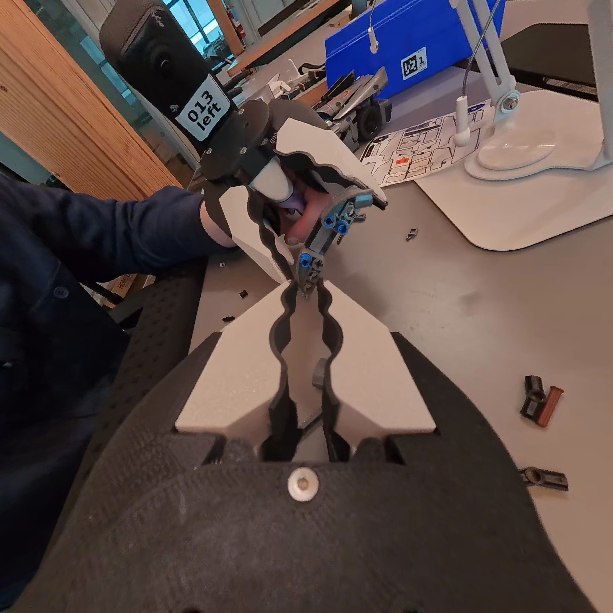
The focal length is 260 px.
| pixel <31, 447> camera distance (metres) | 0.25 |
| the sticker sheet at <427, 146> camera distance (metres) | 0.34 |
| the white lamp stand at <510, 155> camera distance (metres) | 0.25 |
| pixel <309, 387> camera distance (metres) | 0.22 |
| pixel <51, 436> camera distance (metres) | 0.27 |
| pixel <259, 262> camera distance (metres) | 0.17 |
